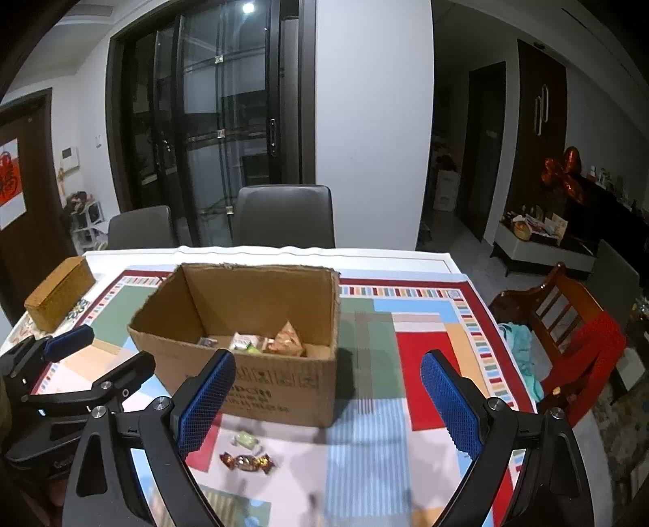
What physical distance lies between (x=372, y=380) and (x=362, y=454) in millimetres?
118

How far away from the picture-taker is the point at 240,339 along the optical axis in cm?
35.8

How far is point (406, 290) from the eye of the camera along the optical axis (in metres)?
0.523

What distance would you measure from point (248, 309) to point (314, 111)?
1117 mm

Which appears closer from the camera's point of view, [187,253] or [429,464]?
[429,464]

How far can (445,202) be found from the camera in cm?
310.7

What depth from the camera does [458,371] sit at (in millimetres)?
345

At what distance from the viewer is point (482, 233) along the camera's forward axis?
2.397m

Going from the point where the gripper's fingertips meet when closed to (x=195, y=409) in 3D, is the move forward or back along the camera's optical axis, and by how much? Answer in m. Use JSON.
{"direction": "back", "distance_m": 0.059}

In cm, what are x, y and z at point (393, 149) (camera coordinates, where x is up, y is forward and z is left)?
(66.0, 112.1, -33.4)

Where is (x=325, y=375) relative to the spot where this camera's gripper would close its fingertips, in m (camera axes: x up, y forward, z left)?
(-0.047, 0.076, 0.003)

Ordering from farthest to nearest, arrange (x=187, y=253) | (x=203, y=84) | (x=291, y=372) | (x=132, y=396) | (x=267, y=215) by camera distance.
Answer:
(x=203, y=84)
(x=267, y=215)
(x=187, y=253)
(x=132, y=396)
(x=291, y=372)

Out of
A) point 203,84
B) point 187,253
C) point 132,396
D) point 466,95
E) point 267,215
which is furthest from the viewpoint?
point 466,95

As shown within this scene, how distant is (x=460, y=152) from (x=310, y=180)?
8.710ft

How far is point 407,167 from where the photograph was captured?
1.167m

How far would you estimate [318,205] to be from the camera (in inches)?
33.78

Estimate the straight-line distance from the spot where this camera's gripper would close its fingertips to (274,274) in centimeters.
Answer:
21.1

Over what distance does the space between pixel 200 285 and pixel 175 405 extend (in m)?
0.308

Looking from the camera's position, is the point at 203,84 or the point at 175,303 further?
the point at 203,84

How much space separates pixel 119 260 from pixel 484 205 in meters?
3.102

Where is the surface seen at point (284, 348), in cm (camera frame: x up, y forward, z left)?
(-9.1, 31.4, 5.6)

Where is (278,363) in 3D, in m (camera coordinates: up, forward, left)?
(-0.069, 0.197, 0.041)

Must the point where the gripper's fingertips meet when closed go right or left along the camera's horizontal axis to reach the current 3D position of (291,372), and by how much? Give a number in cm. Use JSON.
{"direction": "left", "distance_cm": 3.2}

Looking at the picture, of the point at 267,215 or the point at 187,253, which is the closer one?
the point at 187,253

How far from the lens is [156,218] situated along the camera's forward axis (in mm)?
747

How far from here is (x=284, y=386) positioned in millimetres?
218

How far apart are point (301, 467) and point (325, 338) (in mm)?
198
